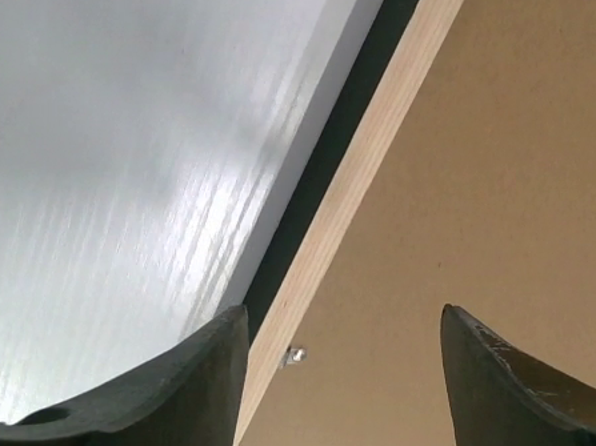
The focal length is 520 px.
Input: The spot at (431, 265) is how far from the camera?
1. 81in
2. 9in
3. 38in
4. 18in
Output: 2
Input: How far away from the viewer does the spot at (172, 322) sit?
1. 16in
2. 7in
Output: 2
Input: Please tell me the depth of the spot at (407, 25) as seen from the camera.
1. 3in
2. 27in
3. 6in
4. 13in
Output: 3
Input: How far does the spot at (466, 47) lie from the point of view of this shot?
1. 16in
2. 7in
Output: 2
